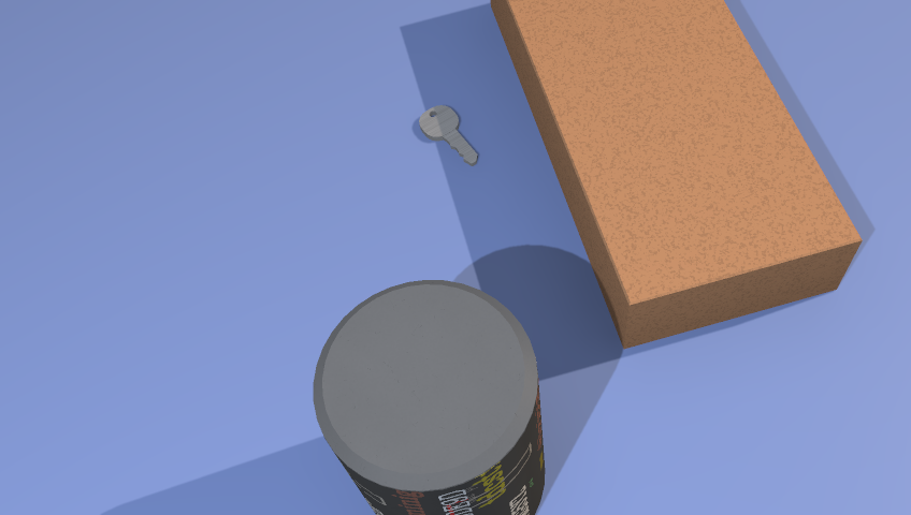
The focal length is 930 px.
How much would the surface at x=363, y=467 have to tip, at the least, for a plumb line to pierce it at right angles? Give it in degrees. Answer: 46°.
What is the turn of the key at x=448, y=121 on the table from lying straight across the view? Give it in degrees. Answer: 57°.
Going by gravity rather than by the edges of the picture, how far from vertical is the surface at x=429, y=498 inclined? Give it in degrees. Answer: 0°.
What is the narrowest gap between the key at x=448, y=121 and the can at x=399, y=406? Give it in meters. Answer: 0.124 metres.
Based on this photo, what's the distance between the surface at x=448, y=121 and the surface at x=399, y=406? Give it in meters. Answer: 0.226 metres.
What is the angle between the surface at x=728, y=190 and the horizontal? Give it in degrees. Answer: 0°.
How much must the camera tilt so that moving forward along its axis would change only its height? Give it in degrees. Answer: 31°.
